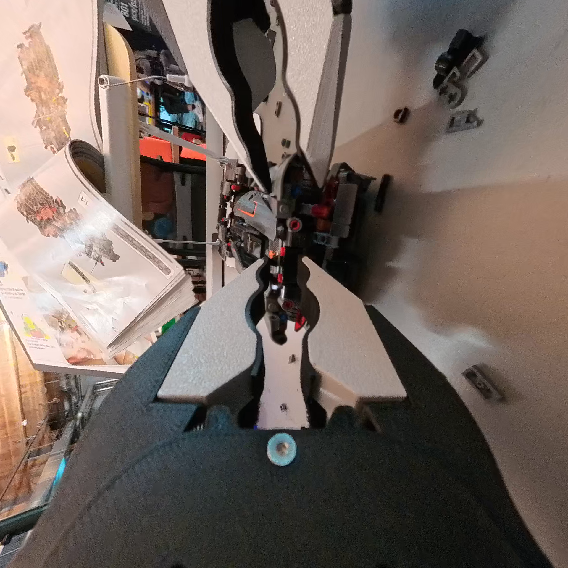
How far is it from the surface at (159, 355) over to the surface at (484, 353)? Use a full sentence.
From the surface at (159, 355) to the surface at (484, 353) it is 5.8 inches.

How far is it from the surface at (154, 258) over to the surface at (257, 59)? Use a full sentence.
From the surface at (154, 258) to the surface at (257, 59) it is 7.8 inches.

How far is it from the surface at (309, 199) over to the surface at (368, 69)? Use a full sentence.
From the surface at (309, 199) to the surface at (368, 69) it is 4.8 inches.

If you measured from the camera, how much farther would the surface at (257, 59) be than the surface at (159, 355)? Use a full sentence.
The depth of the surface at (257, 59) minus the depth of the surface at (159, 355) comes out to 2.2 inches.

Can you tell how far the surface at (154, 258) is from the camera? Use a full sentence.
In this image, the depth of the surface at (154, 258) is roughly 9.9 inches.

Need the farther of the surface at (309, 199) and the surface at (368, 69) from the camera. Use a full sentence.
As for the surface at (309, 199) and the surface at (368, 69), the farther away is the surface at (368, 69).

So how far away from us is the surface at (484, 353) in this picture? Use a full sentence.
The distance from the camera to the surface at (484, 353) is 4.7 inches.

